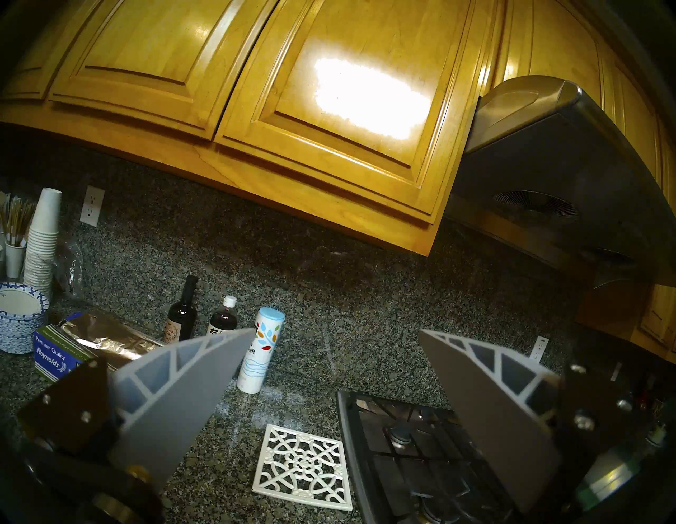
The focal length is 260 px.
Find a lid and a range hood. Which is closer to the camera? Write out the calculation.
Lid: at (271, 313), depth: about 62.1 cm
Range hood: at (552, 181), depth: about 42.6 cm
Depths: 42.6 < 62.1
Answer: range hood
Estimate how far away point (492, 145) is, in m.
0.414
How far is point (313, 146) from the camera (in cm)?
41.6
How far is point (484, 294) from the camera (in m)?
0.834
